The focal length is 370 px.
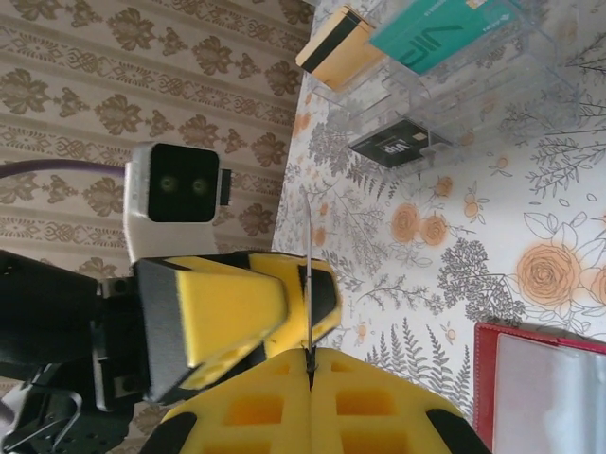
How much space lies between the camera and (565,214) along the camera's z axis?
23.2 centimetres

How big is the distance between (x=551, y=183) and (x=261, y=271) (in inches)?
7.90

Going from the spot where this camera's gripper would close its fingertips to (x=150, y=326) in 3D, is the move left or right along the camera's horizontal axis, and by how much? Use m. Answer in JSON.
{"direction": "left", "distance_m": 0.066}

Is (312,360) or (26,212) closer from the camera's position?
(312,360)

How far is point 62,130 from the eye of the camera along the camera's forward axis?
1.936ft

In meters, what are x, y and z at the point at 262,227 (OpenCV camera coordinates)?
(-0.088, 0.002, 0.755)

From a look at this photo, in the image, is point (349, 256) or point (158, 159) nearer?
point (158, 159)

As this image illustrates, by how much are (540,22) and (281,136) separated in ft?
1.726

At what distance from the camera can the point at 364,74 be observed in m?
0.335

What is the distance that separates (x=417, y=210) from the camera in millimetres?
356

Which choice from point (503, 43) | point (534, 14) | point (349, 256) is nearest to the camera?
point (534, 14)

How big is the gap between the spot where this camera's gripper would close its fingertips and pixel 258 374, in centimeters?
2.1

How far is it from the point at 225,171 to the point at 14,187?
546 mm

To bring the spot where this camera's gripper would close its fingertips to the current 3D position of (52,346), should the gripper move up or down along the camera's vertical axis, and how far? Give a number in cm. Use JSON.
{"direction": "down", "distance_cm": 2.9}

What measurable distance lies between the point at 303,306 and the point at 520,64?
0.824 feet

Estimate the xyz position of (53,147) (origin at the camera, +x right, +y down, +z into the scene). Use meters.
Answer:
(-0.406, -0.128, 0.588)

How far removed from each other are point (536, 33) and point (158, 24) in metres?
0.587

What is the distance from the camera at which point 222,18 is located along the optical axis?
2.175ft

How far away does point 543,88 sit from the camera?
10.02 inches

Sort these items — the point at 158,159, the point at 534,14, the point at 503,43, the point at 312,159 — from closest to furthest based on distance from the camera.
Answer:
the point at 158,159
the point at 534,14
the point at 503,43
the point at 312,159

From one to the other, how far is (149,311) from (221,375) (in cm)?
4.0

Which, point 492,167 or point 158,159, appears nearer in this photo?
point 158,159

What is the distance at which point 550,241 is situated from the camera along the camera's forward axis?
23.8cm

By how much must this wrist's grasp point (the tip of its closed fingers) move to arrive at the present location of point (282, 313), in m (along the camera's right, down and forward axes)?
(-0.009, -0.005, 0.039)

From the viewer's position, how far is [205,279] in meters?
0.133

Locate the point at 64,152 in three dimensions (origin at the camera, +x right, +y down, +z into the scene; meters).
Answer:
(-0.393, -0.121, 0.596)

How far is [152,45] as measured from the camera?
24.59 inches
